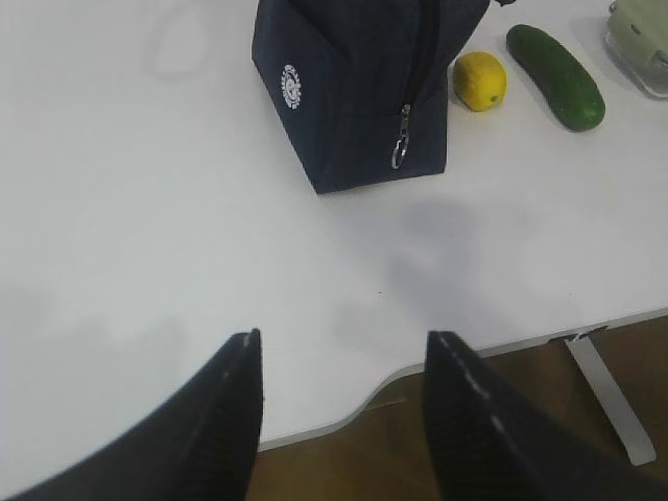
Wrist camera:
camera-to-round white logo distance (centimeters): 40
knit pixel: Not in this picture.
the point at (460, 290) depth value (centimeters): 36
the point at (188, 102) range from camera (centimeters): 47
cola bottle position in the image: Not in the image.
